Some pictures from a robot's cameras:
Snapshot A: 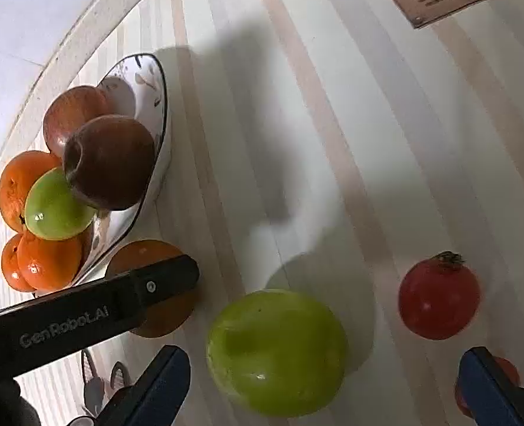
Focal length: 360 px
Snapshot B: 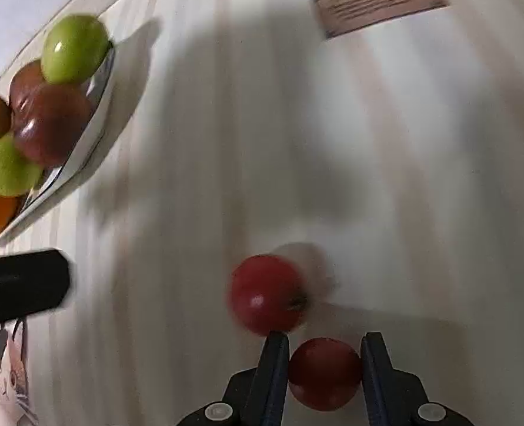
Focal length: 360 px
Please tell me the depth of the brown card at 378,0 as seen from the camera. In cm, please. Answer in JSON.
{"answer_cm": 17.9}
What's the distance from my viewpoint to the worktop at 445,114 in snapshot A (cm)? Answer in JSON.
{"answer_cm": 14.4}
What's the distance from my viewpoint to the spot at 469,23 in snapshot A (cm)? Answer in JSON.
{"answer_cm": 14.1}
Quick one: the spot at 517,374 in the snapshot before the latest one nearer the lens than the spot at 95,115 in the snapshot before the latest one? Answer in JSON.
{"answer": true}
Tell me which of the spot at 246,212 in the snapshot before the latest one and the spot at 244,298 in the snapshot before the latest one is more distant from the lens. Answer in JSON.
{"answer": "spot at 246,212 in the snapshot before the latest one"}
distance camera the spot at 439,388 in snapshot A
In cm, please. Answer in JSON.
{"answer_cm": 12.7}
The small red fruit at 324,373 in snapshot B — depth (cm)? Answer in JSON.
{"answer_cm": 10.7}
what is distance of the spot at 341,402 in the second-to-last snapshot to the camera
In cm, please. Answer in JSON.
{"answer_cm": 15.1}
